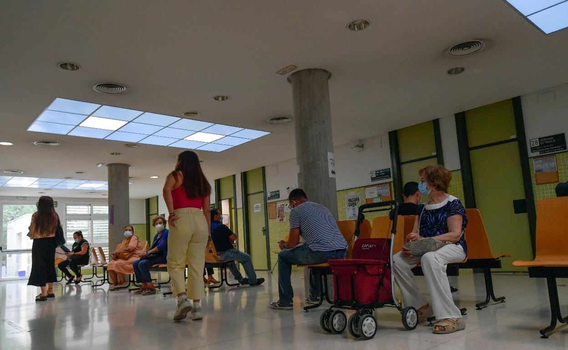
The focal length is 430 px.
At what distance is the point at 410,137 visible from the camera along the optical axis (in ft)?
31.6

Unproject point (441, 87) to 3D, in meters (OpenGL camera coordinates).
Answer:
(2.64, 1.46, -7.25)

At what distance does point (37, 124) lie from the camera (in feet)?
26.9

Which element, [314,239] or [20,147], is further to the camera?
[20,147]

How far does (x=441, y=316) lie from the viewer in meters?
3.13

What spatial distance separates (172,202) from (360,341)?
7.07 ft

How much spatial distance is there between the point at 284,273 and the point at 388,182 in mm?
5925

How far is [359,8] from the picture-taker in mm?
4586

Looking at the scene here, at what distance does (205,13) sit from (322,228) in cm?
256

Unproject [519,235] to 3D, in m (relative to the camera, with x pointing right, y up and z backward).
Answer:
(4.34, -1.12, -7.98)

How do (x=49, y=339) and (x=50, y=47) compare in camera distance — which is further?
(x=50, y=47)

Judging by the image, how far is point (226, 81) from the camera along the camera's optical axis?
6484 mm

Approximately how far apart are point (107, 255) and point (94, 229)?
4.68 ft

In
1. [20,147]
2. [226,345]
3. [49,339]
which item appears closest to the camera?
[226,345]

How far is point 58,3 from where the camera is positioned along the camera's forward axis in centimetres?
420

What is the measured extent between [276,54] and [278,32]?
1.91ft

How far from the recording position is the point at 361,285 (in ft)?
10.6

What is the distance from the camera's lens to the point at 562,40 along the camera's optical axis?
5.64 m

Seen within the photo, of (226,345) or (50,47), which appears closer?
(226,345)

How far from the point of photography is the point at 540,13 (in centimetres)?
494

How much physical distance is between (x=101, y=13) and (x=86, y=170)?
9580mm

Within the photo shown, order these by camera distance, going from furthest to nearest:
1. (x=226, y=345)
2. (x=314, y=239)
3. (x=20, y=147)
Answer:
(x=20, y=147) → (x=314, y=239) → (x=226, y=345)

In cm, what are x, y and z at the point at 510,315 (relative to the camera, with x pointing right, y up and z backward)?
(191, -119, -366)
